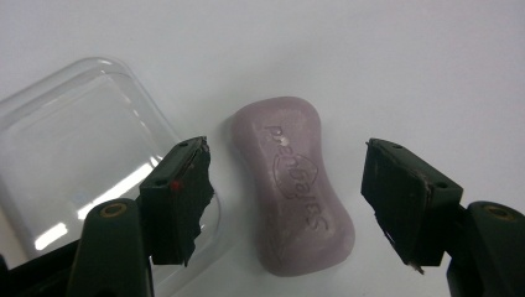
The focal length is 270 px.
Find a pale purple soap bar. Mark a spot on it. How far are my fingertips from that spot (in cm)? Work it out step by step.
Where the fingertips would meet: pixel (285, 166), depth ≈ 11.4 cm
Pale purple soap bar: pixel (305, 236), depth ≈ 12.4 cm
Ahead = object depth − fingertip depth = 12.4 − 11.4 = 1.0 cm
Right of the fingertips ≈ 1.0 cm
Down from the fingertips ≈ 3.3 cm
Straight-line distance = √(ahead² + right² + down²) = √(1.0² + 1.0² + 3.3²) = 3.6 cm
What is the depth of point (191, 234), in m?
0.082
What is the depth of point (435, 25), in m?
0.202
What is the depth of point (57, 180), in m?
0.154
